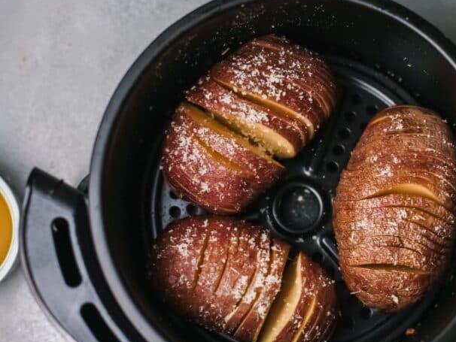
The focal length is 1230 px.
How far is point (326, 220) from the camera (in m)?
0.679
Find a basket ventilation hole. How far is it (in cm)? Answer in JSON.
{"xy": [65, 252], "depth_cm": 58.9}
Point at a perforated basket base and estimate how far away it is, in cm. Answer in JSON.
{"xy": [313, 215], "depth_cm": 67.9}
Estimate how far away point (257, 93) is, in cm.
63.8
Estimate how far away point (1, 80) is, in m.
0.726
